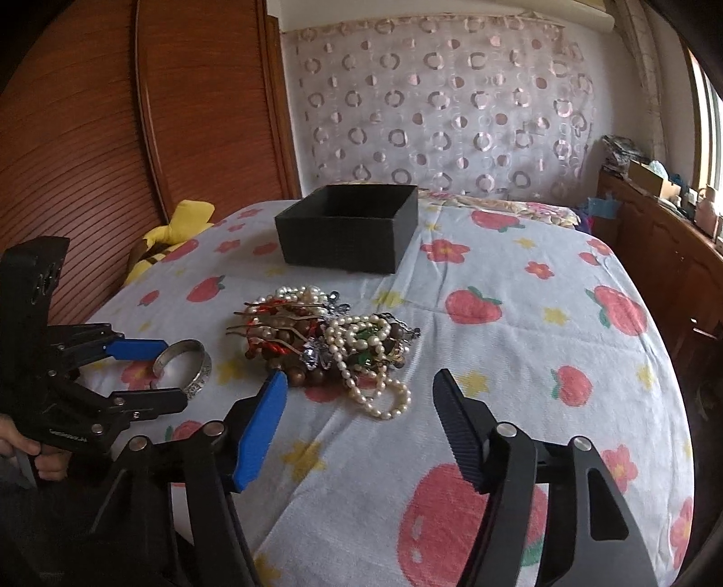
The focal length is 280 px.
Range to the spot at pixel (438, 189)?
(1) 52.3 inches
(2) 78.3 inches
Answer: (2) 78.3 inches
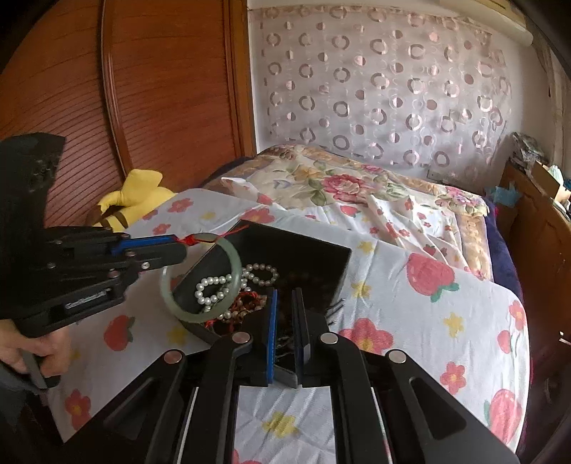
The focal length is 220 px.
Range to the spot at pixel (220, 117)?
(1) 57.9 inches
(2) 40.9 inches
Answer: (2) 40.9 inches
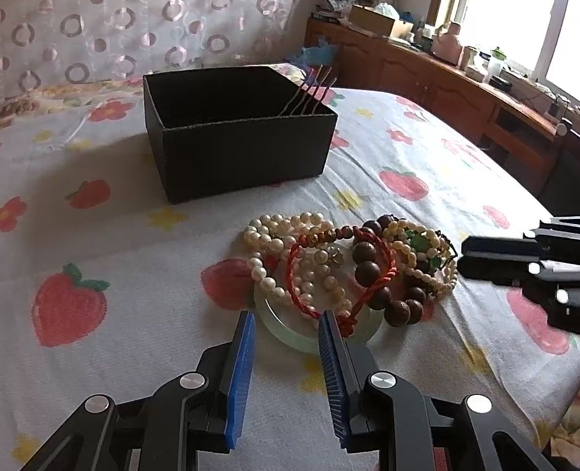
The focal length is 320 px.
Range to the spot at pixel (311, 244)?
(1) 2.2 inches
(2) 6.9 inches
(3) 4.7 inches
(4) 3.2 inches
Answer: (2) 6.9 inches
